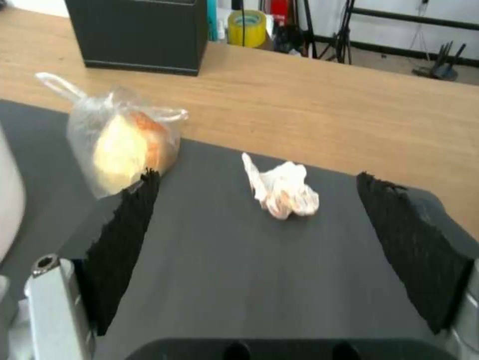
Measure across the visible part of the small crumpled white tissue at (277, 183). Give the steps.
Real size ≈ 6.5 cm
Edge pixels: (253, 192), (306, 174)
Size in the image = √((306 − 253)² + (192 − 174)²) = 56 px
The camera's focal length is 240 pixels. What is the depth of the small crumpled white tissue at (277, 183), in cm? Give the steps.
Distance from the camera = focal length × real size / size in the image = 240 × 6.5 / 56 = 27.9 cm
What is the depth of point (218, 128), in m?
0.35
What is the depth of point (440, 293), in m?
0.08
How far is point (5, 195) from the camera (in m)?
0.22
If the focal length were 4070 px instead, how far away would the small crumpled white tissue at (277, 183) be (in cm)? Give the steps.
Distance from the camera = focal length × real size / size in the image = 4070 × 6.5 / 56 = 472.4 cm
